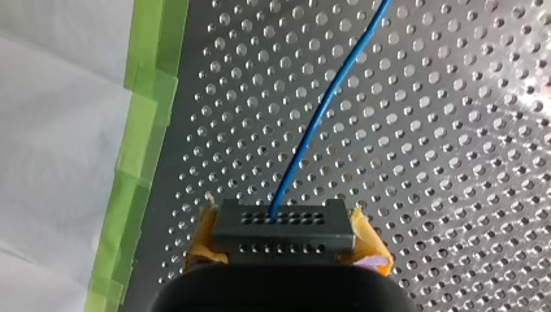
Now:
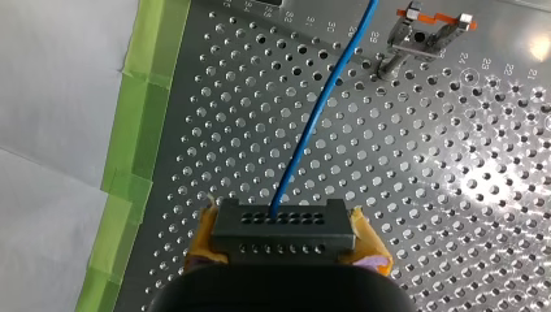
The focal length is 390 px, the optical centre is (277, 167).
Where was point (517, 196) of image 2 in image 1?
out of view
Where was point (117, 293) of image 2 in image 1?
[147, 197]
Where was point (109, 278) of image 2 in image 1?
[138, 182]
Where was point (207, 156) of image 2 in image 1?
[237, 50]
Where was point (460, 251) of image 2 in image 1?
[524, 160]
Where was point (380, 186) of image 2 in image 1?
[436, 84]
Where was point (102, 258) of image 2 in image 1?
[129, 161]
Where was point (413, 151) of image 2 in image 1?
[481, 41]
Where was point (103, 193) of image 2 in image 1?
[126, 91]
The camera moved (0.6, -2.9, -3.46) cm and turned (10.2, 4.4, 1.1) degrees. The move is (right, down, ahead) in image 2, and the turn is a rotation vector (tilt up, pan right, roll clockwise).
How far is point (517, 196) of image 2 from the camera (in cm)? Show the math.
Same point in image 1: out of view, so can't triangulate
Estimated depth ≈ 35.3 cm
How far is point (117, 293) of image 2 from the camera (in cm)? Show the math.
Same point in image 1: (147, 197)
Lens distortion: small
With the camera's turn undone = (147, 197) rotated by (-10.2, -4.4, -1.1) degrees = (109, 274)
Parallax in y = 274 - 293 = -19 px
Pixels from centre = 274 - 167 = 107 px
Depth = (focal length · move down - pixels from centre · move ahead) / parallax = (390 · (-2.9) - 107 · (-3.46)) / (-19) = (-1131 - (-370.22)) / (-19) = -760.78 / (-19) = 40.0 cm
